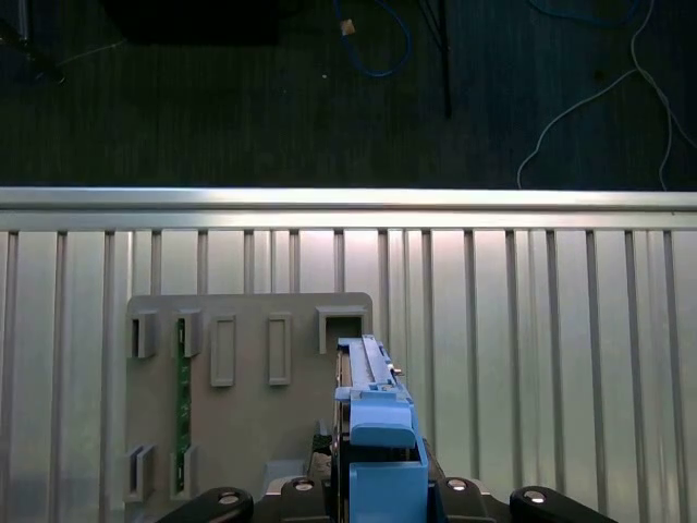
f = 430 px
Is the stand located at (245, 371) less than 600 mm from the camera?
Yep
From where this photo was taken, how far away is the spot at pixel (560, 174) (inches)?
Approx. 49.7 in
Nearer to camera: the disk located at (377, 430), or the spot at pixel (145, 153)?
The disk located at (377, 430)
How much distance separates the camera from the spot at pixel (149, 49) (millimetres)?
Approx. 1178 mm
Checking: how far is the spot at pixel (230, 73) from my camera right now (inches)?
Approx. 46.9 in
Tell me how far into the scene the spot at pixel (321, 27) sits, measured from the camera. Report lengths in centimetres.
Approx. 122.6 cm
